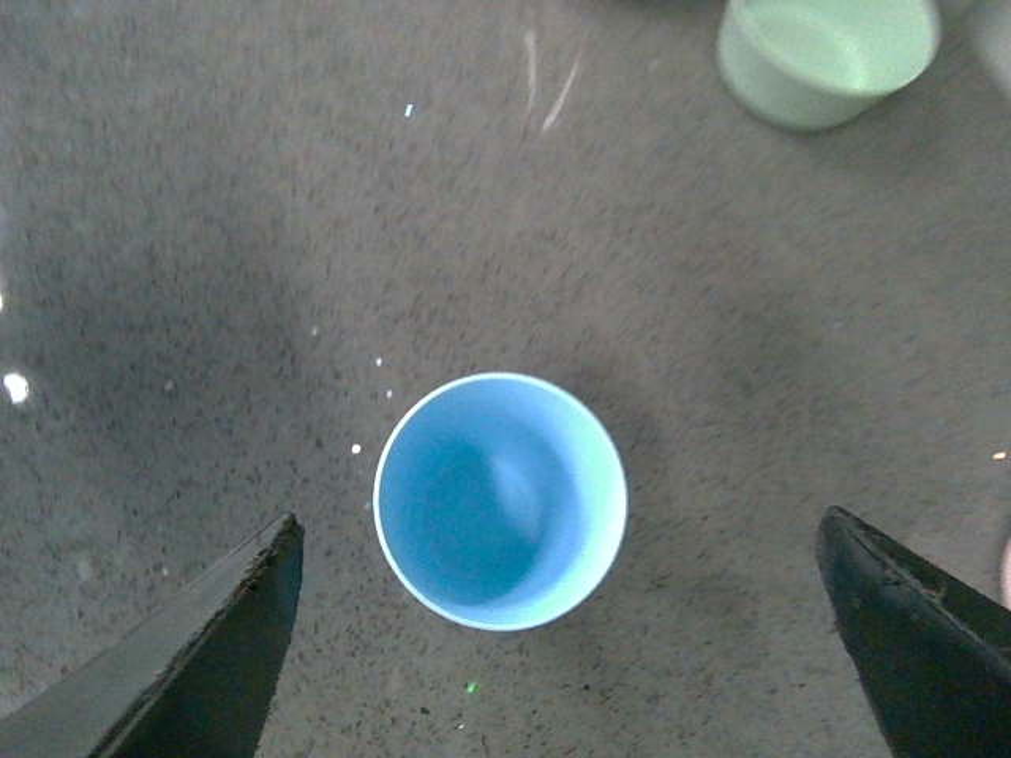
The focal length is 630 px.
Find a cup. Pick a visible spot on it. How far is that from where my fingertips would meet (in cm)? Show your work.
Where the fingertips would meet: pixel (555, 527), depth ≈ 10.0 cm
Cup: pixel (499, 501), depth ≈ 28.2 cm
Forward = object depth − fingertip depth = 28.2 − 10.0 = 18.2 cm
Right of the fingertips ≈ -1.1 cm
Down from the fingertips ≈ 2.9 cm
Total distance = √(forward² + right² + down²) = √(18.2² + (-1.1)² + 2.9²) = 18.5 cm
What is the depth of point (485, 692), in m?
0.26
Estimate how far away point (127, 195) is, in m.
0.30
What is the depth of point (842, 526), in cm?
9.5
